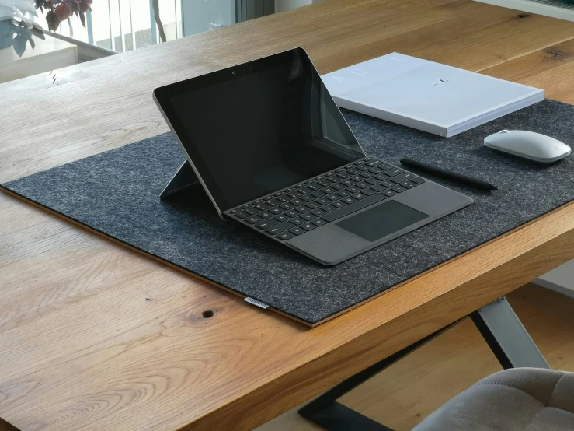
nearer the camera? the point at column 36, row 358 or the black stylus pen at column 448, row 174 The point at column 36, row 358.
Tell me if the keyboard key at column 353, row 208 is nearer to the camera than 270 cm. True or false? True.
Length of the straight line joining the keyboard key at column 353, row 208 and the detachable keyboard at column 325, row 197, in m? 0.040 m.
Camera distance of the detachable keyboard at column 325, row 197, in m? 1.539 m.
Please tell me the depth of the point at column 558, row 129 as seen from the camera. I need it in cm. 176.8 cm.
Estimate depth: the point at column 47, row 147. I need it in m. 1.732 m.
